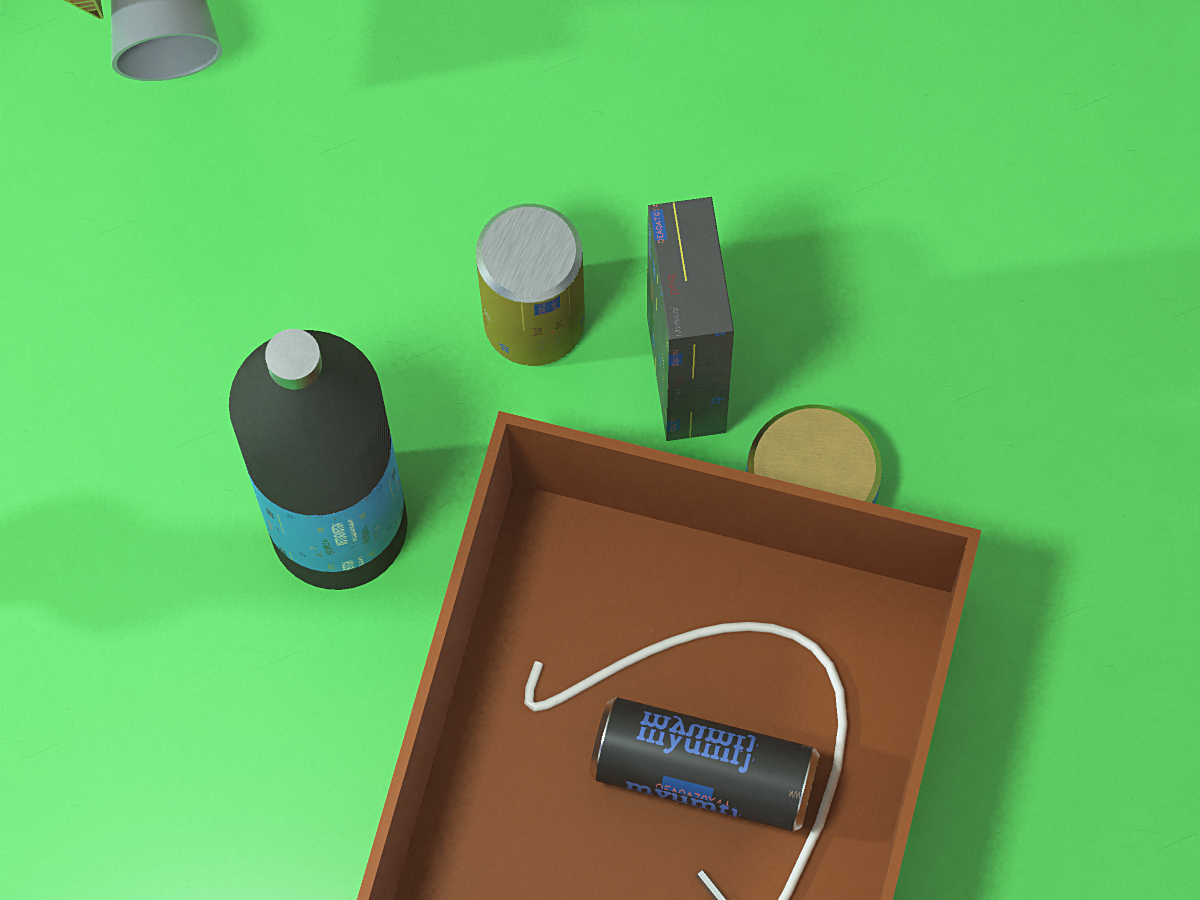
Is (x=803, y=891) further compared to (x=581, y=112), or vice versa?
(x=581, y=112)

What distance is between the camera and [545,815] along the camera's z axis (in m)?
2.12

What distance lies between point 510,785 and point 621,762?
0.08 m

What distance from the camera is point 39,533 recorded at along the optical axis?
7.160 ft

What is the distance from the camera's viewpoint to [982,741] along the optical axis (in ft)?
7.00

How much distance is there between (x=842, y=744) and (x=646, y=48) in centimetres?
49.4

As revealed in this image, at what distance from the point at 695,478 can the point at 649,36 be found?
14.25 inches

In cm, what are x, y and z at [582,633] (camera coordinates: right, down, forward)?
(-1.1, 11.5, 215.4)

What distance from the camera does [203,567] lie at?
2.17 m

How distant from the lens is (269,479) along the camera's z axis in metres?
1.98

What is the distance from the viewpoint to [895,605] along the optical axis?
7.081 feet

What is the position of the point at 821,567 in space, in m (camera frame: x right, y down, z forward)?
(0.140, 0.074, 2.167)

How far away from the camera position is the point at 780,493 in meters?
2.06

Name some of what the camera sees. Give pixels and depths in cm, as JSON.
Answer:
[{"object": "can", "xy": [704, 764], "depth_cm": 207.3}]

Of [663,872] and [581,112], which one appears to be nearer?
[663,872]

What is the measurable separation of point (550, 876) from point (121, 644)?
310 millimetres

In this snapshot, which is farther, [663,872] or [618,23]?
[618,23]

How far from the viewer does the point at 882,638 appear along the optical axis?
2.15m
